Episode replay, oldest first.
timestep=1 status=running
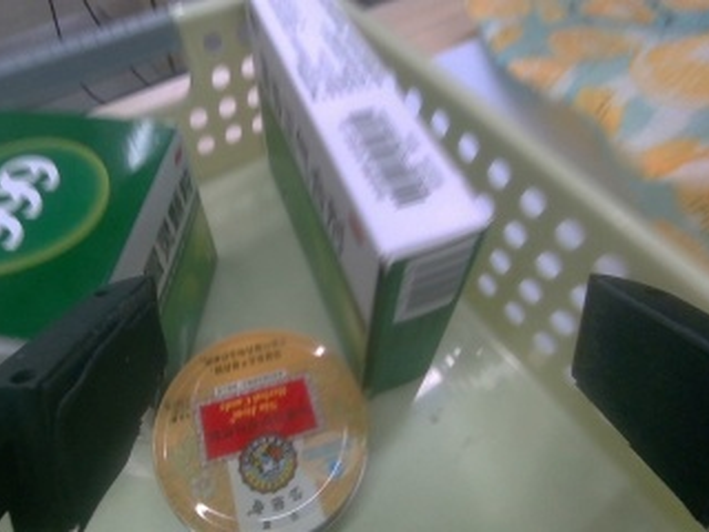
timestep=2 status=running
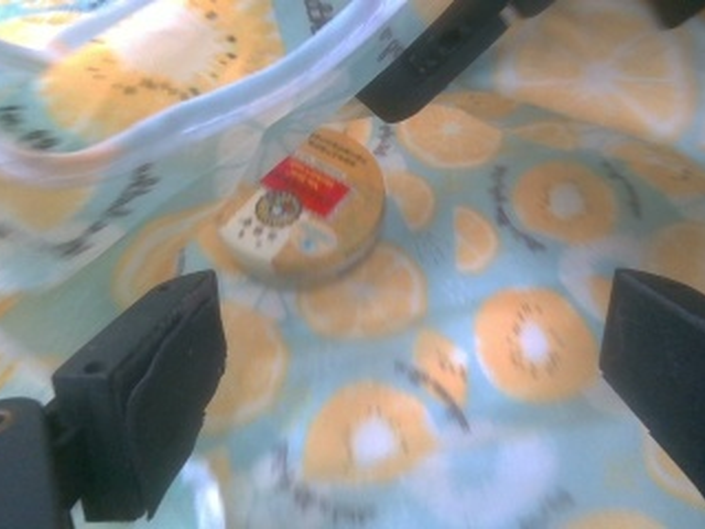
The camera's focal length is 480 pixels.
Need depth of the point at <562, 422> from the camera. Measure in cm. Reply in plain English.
The distance between the lens and the point at <562, 422> is 16.6 centimetres.

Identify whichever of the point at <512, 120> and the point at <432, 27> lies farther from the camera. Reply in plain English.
For the point at <512, 120> versus the point at <432, 27>, the deeper object is the point at <512, 120>.

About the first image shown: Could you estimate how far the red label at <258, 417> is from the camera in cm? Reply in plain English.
The red label at <258, 417> sits 15.5 centimetres from the camera.

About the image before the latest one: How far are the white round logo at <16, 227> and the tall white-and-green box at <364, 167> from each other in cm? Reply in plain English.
As the crow flies, the white round logo at <16, 227> to the tall white-and-green box at <364, 167> is 9.8 centimetres.

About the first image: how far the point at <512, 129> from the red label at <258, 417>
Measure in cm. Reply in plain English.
The distance separating the point at <512, 129> and the red label at <258, 417> is roughly 12.3 centimetres.

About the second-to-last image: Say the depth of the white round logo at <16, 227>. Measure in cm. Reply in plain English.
The picture puts the white round logo at <16, 227> at a depth of 12.7 centimetres.

